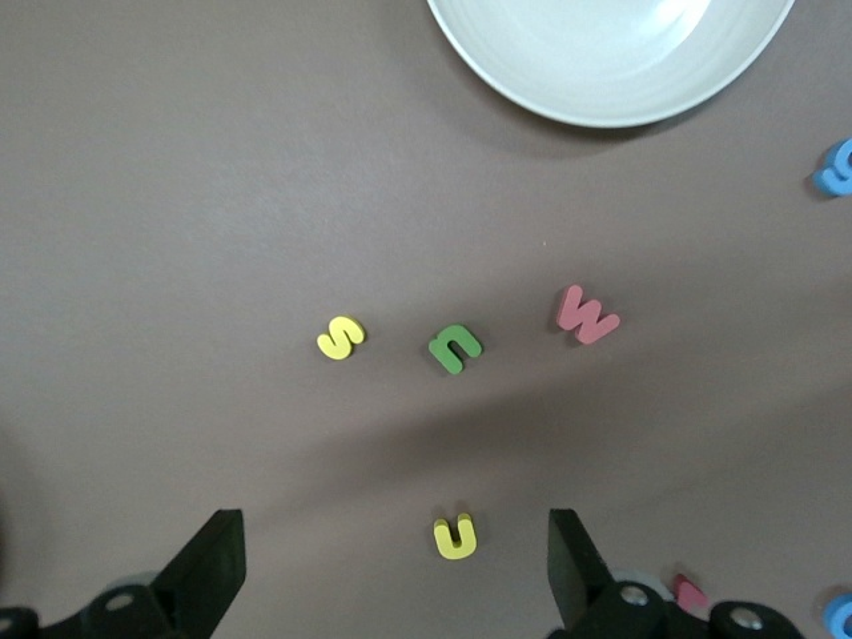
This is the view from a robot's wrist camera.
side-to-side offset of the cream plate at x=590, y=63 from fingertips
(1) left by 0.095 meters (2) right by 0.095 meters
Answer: 2
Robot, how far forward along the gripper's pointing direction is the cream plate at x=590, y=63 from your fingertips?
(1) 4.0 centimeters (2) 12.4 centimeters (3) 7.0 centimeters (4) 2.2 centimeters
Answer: 2
